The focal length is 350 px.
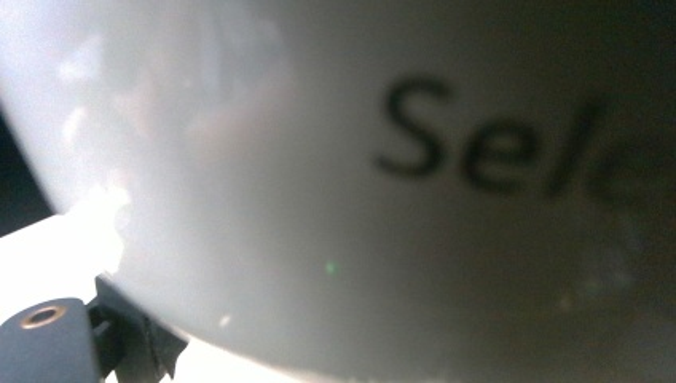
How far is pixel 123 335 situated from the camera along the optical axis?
7.0 centimetres

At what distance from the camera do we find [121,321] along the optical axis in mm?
69

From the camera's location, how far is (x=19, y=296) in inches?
12.42

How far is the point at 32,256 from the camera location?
365 millimetres
